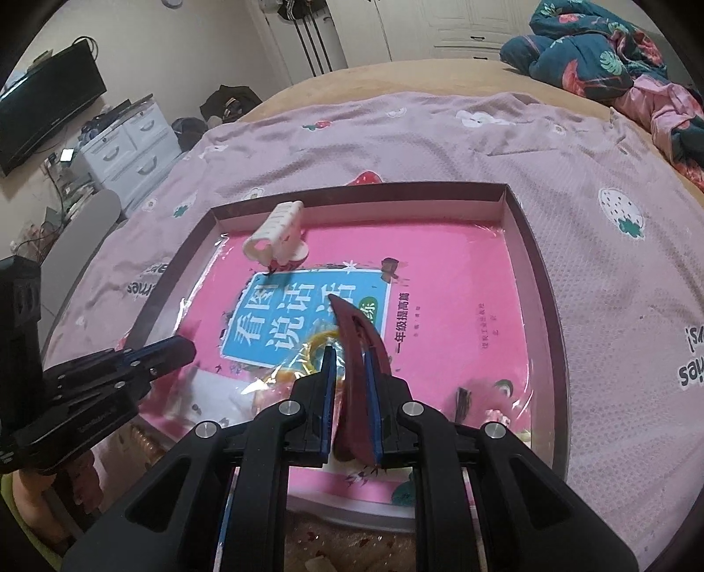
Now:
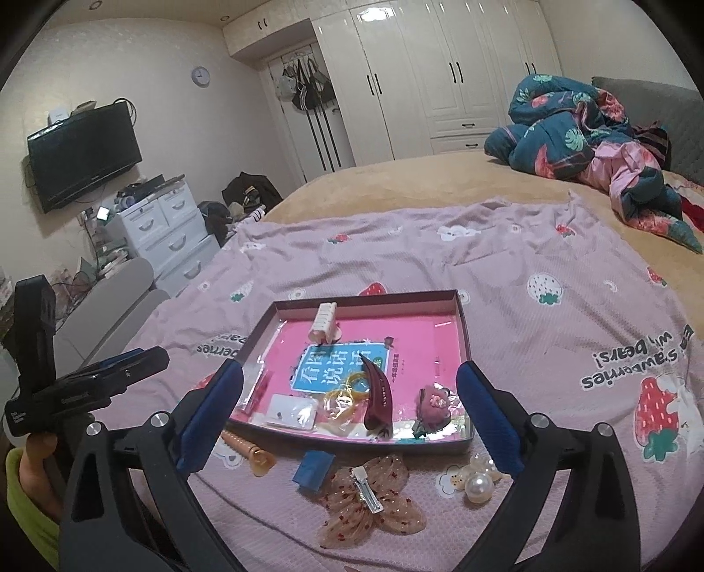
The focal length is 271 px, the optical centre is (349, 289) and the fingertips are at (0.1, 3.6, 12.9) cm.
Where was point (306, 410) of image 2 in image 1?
[238, 403]
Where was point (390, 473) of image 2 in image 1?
out of view
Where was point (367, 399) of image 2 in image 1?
[340, 392]
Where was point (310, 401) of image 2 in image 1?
[247, 386]
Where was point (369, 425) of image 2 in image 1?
[341, 455]
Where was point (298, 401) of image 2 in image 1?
[229, 386]
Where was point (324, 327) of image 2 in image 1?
[271, 234]
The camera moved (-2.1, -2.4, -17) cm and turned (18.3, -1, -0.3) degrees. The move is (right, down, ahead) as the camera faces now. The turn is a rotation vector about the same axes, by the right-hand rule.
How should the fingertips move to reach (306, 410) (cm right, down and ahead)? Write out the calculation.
Match in image 1: (238, 403)
Lens distortion: large, but it has little effect on this depth
Without the rotation = (238, 403) rotated by (-18.3, 1, 0.3) degrees = (219, 523)
Disparity in y = 523 - 410 = 113 px
Pixels from centre = 523 - 289 = 234 px
Depth = (focal length * move down - pixels from centre * move ahead) / disparity = (271 * (-2.4) - 234 * (-17)) / 113 = (-650.4 - (-3978)) / 113 = 3327.6 / 113 = 29.4 cm
Right of the camera ≈ -5.1 cm
Down from the camera ≈ 14.4 cm
From the fingertips = (right, down, depth) - fingertips = (-5.1, 14.4, 29.4) - (0.1, 3.6, 12.9) = (-5.2, 10.8, 16.5) cm
Would closing now pinch that exact spot? no
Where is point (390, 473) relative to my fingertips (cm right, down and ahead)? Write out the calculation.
Match in image 1: out of view, so can't triangulate
Depth ≈ 19.6 cm
Right of the camera ≈ 3.6 cm
Down from the camera ≈ 16.2 cm
From the fingertips = (right, down, depth) - fingertips = (3.6, 16.2, 19.6) - (0.1, 3.6, 12.9) = (3.5, 12.6, 6.7) cm
Would closing now pinch that exact spot? no
